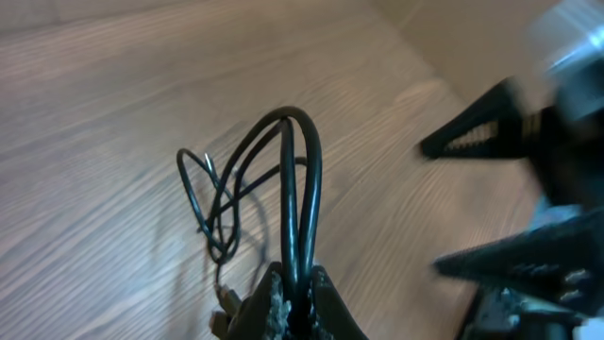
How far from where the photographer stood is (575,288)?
0.15m

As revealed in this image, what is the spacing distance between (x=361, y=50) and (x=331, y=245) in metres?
0.49

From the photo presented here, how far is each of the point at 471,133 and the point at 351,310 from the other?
30.5 cm

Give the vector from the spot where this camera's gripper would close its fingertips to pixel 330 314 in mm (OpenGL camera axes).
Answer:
(7, 4, 33)

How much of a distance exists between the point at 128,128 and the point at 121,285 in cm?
20.1

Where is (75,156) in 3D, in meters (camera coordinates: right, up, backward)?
(-0.276, 0.017, -0.367)

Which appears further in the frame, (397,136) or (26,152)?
(397,136)

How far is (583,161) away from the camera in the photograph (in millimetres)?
151

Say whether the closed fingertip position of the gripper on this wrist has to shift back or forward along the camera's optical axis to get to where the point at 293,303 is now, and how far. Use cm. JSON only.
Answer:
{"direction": "back", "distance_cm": 1.9}

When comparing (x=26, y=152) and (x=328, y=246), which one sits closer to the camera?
(x=26, y=152)

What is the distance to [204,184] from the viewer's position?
422 mm

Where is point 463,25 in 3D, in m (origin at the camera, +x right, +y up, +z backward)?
(0.392, 0.354, -0.741)

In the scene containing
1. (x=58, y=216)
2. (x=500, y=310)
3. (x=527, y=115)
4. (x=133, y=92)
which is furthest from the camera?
(x=500, y=310)

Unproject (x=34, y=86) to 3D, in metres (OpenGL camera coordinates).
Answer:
(-0.339, 0.106, -0.384)

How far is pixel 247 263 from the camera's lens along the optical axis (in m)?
0.40

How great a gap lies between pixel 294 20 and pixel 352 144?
31.8 centimetres

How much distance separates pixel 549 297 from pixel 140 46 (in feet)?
1.84

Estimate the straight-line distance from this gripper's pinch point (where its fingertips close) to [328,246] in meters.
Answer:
0.38

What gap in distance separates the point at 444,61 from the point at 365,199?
0.51 m

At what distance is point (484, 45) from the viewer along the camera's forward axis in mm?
732

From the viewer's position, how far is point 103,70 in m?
0.43

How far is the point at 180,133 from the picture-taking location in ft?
1.44

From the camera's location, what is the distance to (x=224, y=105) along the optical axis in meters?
0.49

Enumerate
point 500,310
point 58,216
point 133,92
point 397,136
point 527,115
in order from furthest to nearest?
1. point 397,136
2. point 500,310
3. point 133,92
4. point 58,216
5. point 527,115

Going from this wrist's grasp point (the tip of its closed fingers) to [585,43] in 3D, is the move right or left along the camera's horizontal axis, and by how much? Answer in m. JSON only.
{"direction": "right", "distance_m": 0.113}

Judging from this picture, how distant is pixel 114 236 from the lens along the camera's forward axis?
349 mm

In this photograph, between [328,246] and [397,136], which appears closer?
[328,246]
